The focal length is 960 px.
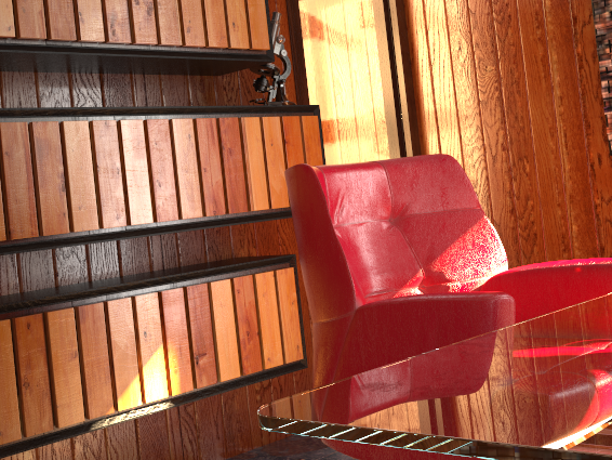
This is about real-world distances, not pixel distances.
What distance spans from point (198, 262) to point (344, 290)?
1.40 metres

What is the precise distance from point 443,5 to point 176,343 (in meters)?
2.05

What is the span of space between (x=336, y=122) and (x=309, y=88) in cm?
23

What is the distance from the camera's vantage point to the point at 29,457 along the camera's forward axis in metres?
2.91

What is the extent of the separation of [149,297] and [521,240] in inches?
69.6

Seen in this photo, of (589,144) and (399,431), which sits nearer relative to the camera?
(399,431)

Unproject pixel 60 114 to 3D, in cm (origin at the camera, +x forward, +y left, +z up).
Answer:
(270, 69, 33)

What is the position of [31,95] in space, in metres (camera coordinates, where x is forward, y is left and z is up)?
(2.96, 0.84, 0.41)

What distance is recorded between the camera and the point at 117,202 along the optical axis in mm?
2788

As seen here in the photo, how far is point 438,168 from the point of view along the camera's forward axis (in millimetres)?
2498

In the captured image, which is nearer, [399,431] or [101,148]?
[399,431]

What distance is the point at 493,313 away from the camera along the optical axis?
71.2 inches

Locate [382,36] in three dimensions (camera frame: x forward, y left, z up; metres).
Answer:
(4.30, -0.35, 0.88)

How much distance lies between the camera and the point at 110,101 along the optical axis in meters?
3.16

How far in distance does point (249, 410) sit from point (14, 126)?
144 cm

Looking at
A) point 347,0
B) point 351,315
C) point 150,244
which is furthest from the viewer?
point 347,0

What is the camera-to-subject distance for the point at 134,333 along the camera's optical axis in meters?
2.81

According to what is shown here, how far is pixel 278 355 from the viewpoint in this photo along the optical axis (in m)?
3.20

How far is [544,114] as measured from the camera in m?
3.84

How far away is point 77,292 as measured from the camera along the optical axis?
8.88 ft

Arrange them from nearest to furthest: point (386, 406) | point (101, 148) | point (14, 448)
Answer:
1. point (386, 406)
2. point (14, 448)
3. point (101, 148)

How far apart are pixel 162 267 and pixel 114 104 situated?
57 cm

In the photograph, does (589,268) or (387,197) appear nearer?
(589,268)
